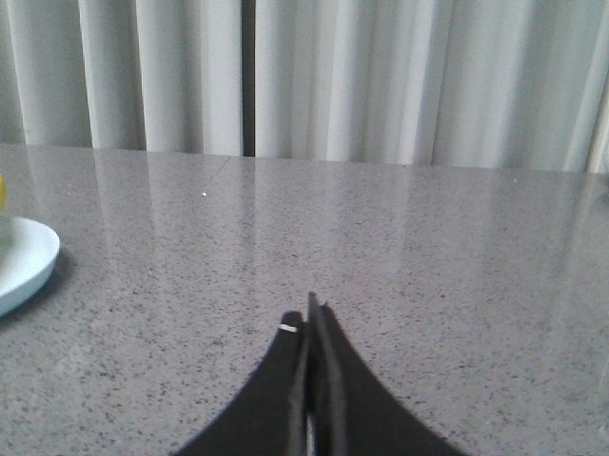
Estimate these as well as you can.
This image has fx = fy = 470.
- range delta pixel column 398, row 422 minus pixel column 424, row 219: -437 mm.
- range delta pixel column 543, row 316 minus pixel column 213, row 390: 81 mm.
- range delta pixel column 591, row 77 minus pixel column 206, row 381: 422 mm.
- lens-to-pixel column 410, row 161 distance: 724 mm.
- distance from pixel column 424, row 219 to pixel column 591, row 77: 386 mm.
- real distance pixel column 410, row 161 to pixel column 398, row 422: 684 mm.
